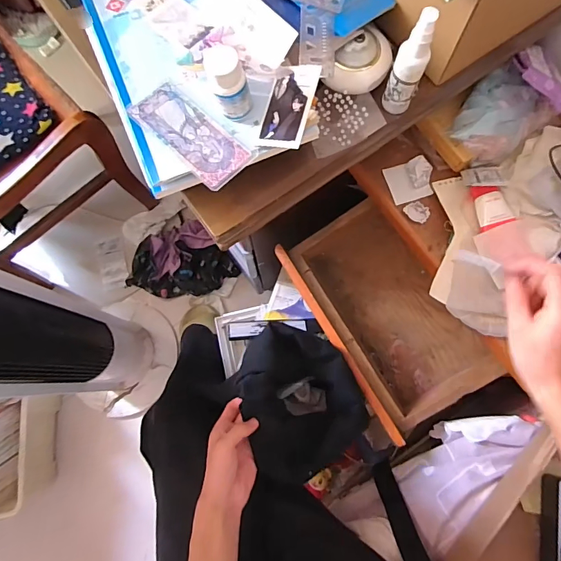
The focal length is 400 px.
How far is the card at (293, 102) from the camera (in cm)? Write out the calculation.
Endpoints: (301, 64), (277, 147)
Actual span ≈ 8.4 cm
Span in the image = sqrt((301 - 277)^2 + (147 - 64)^2) = 86 px
Distance = focal length * actual span / span in the image = 400 * 8.4 / 86 = 39.1 cm
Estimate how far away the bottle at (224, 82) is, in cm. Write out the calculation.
Endpoints: (215, 45), (241, 119)
Actual span ≈ 7.2 cm
Span in the image = sqrt((241 - 215)^2 + (119 - 45)^2) = 78 px
Distance = focal length * actual span / span in the image = 400 * 7.2 / 78 = 36.9 cm
